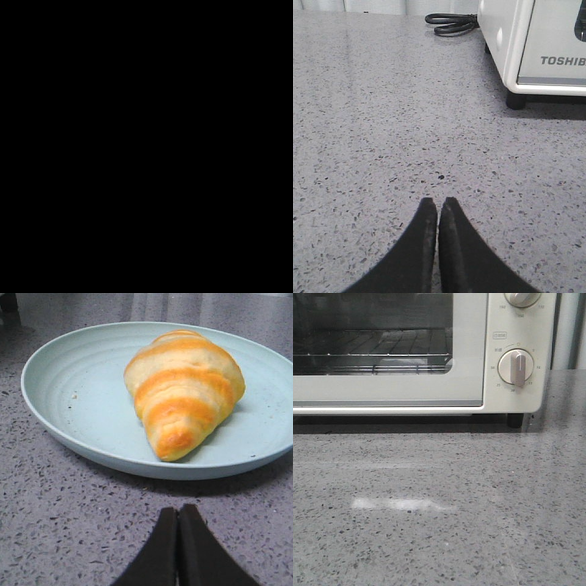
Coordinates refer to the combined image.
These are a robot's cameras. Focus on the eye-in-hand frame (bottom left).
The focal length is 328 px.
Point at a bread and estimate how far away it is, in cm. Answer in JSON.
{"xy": [183, 388], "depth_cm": 20.4}
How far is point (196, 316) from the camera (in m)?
0.44
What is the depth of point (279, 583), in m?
0.15
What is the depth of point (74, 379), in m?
0.26
